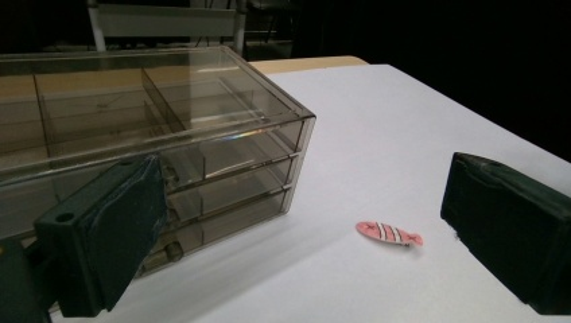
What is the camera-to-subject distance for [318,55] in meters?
1.454

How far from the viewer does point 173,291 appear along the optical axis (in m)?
0.193

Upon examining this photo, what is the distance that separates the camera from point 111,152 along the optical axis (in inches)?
5.13

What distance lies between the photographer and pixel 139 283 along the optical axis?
0.193 m

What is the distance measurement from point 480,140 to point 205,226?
44.9cm

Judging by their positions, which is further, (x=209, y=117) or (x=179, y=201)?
(x=209, y=117)

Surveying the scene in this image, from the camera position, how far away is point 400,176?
34.3 centimetres

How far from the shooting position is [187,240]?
0.668 ft

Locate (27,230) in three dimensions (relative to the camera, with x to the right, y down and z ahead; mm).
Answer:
(-113, 30, 127)

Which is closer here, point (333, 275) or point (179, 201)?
point (179, 201)

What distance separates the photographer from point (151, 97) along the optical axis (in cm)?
26.1

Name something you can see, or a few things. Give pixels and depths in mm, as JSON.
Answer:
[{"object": "pink fish", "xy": [389, 234], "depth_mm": 262}]

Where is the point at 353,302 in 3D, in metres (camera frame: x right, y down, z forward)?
(0.050, 0.103, 0.213)

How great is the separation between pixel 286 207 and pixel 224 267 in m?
0.073

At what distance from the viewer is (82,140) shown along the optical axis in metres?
0.245

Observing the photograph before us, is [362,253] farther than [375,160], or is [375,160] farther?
[375,160]

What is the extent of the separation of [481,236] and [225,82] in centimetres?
24.8

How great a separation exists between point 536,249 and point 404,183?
11.11 inches
